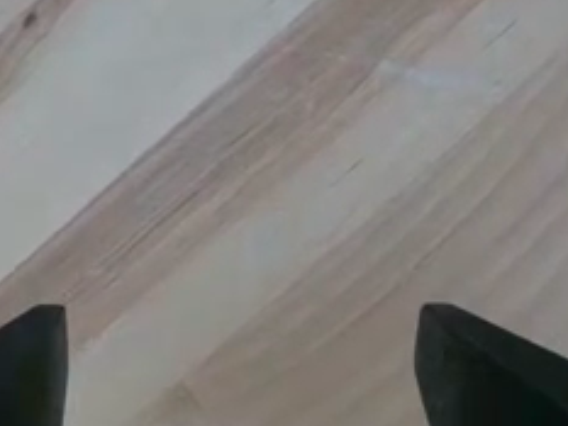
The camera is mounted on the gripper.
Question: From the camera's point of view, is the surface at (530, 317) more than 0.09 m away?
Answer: Yes.

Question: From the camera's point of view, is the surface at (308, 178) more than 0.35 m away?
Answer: No.

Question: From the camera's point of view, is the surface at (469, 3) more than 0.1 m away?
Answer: Yes.

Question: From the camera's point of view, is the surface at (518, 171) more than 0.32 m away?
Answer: No.

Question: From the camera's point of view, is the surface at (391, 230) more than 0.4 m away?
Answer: No.

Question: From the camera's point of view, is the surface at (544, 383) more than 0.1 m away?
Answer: No.

